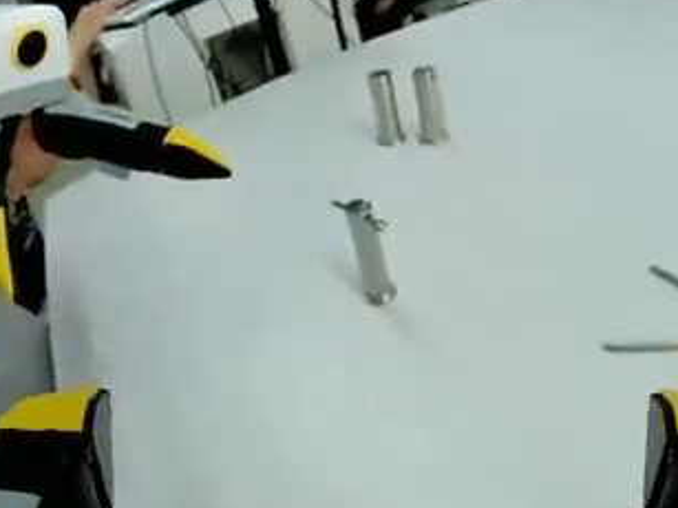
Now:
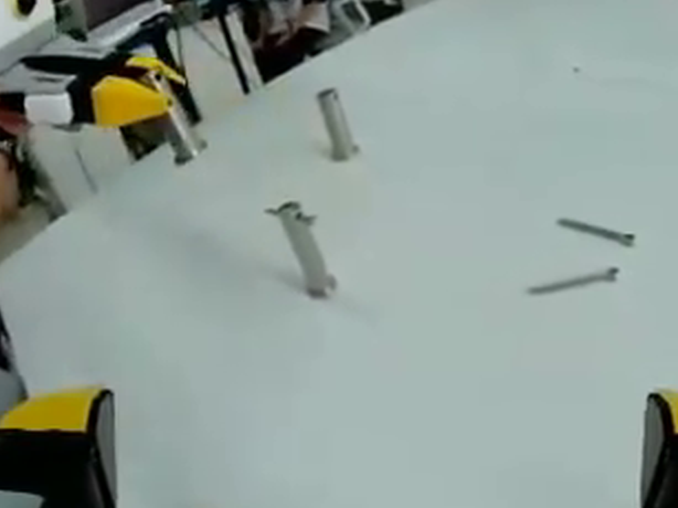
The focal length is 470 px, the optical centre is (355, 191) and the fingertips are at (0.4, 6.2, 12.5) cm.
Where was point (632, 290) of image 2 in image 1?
out of view
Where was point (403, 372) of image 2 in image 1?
[450, 415]
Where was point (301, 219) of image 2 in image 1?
[370, 221]
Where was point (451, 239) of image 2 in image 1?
[532, 265]
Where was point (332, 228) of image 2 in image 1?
[405, 227]
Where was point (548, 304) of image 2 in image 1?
[624, 365]
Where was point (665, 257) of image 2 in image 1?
out of view
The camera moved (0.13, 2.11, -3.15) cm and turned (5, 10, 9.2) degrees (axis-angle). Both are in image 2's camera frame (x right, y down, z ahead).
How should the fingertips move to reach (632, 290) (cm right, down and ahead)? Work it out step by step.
In image 1: out of view, so can't triangulate
Depth ≈ 21.5 cm
Right of the camera ≈ 14.7 cm
Down from the camera ≈ 5.3 cm
From the fingertips = (right, down, depth) − fingertips = (14.7, 5.3, 21.5) − (0.4, 6.2, 12.5) = (14.3, -0.9, 9.0) cm
Between the fingers? no
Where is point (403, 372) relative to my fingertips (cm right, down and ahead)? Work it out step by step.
In image 1: (450, 415)
Lens distortion: too large to triangulate
Depth ≈ 21.9 cm
Right of the camera ≈ 2.3 cm
Down from the camera ≈ 8.9 cm
From the fingertips = (right, down, depth) − fingertips = (2.3, 8.9, 21.9) − (0.4, 6.2, 12.5) = (1.9, 2.7, 9.4) cm
Between the fingers? no
